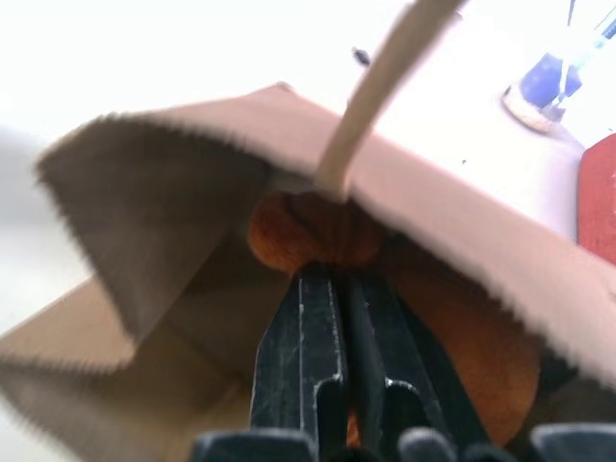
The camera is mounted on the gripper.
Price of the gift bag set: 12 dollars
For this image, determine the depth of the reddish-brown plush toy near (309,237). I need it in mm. Its depth is about 93 millimetres.
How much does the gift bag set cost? 12 dollars
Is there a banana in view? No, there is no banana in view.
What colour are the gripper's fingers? Black
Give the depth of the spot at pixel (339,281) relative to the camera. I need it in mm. Depth: 86 millimetres.
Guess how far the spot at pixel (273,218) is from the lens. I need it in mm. It's 97 millimetres away.
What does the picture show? A dark gripper reaches into an open brown paper bag holding a fuzzy reddish-brown object, on a pale surface.
